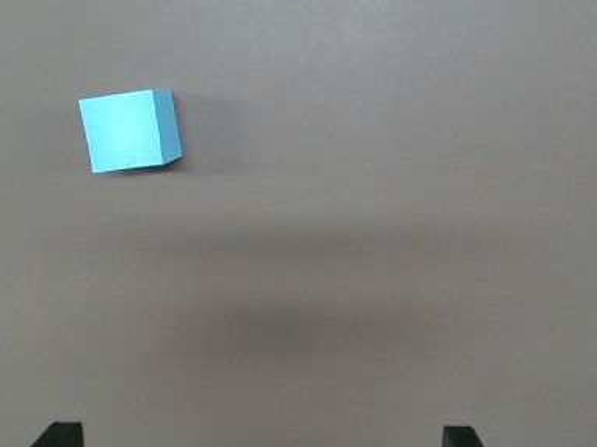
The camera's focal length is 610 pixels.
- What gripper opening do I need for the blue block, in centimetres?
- Around 7.2 cm, I'd say.
